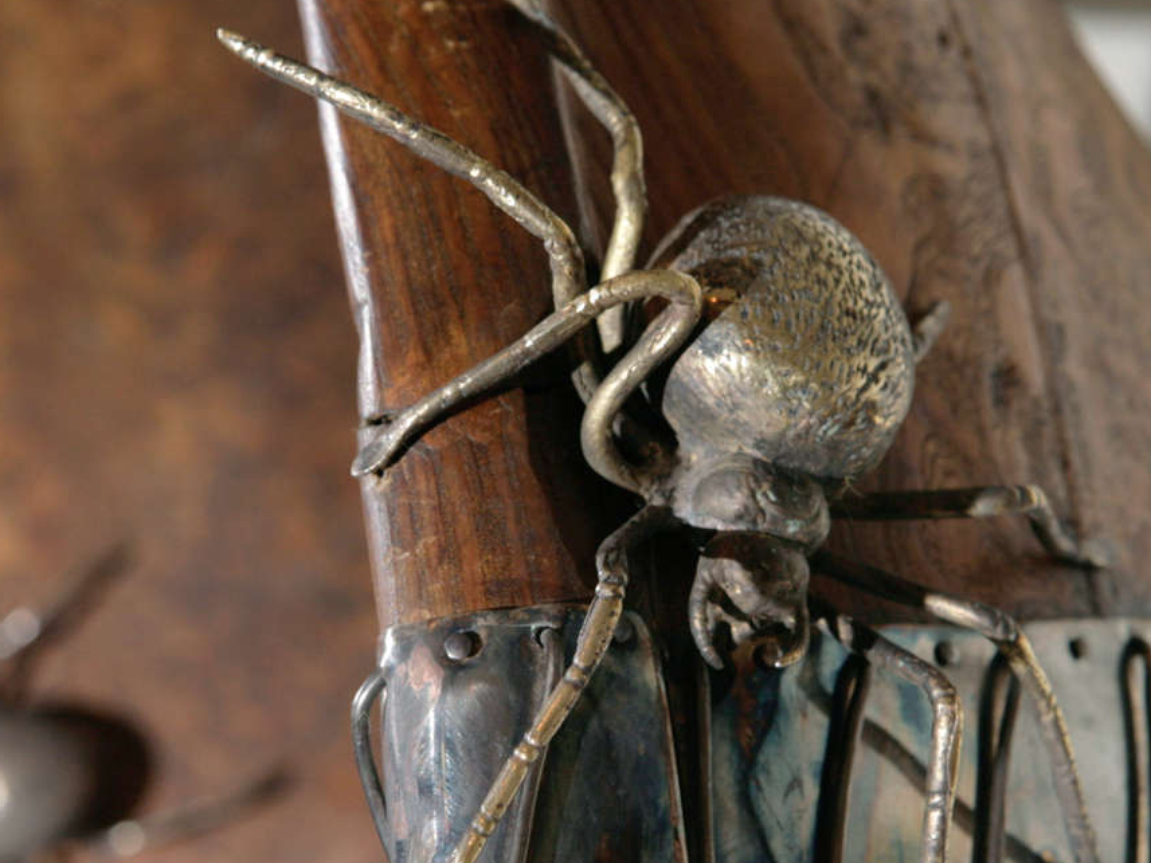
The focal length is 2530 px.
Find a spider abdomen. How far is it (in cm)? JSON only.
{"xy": [789, 342], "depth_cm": 16.6}
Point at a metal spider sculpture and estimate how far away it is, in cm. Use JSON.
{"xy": [728, 442], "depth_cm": 16.9}
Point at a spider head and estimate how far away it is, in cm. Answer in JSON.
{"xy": [750, 600], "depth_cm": 16.8}
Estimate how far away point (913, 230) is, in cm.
20.6
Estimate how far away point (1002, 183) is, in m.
0.218
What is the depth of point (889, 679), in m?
0.179
